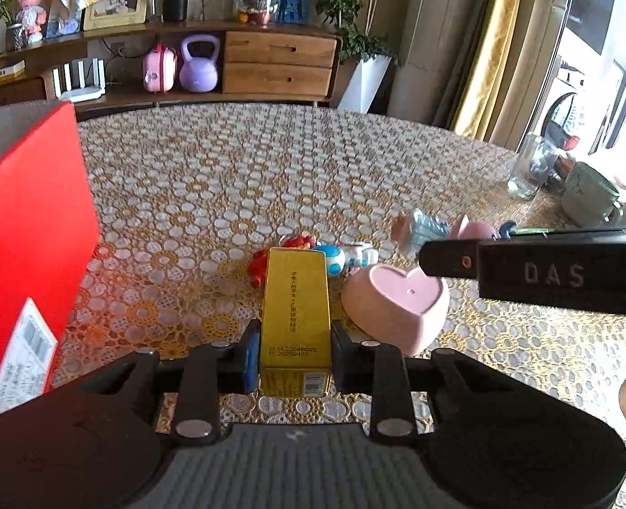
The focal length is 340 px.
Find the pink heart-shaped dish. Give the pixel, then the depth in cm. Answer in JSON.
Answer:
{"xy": [395, 302], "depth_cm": 19.6}

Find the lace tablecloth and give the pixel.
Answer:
[299, 179]

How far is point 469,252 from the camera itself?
5.43 inches

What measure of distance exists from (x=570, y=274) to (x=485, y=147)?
515mm

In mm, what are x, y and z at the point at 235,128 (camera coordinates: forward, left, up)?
(385, 92, 152)

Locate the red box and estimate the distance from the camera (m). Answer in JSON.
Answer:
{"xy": [11, 261], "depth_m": 0.109}

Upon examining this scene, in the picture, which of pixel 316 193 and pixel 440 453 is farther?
pixel 316 193

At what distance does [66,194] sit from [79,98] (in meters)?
1.552

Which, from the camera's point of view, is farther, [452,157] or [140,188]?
[452,157]

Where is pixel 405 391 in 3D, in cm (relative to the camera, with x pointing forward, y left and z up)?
(7.5, -2.2, -3.2)

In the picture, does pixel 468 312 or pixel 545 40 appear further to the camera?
pixel 545 40

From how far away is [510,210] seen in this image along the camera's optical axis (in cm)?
36.3

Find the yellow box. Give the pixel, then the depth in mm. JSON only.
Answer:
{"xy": [296, 321], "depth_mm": 142}

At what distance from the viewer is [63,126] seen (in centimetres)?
14.6

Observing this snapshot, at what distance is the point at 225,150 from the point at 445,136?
0.354 m

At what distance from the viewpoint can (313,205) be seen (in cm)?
29.4

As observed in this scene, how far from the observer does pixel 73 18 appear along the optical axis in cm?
104.0

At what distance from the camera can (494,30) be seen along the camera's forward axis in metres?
1.157

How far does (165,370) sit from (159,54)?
60.40 inches

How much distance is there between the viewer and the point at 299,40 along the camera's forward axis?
1.294m

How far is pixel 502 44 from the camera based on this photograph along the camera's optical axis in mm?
1210
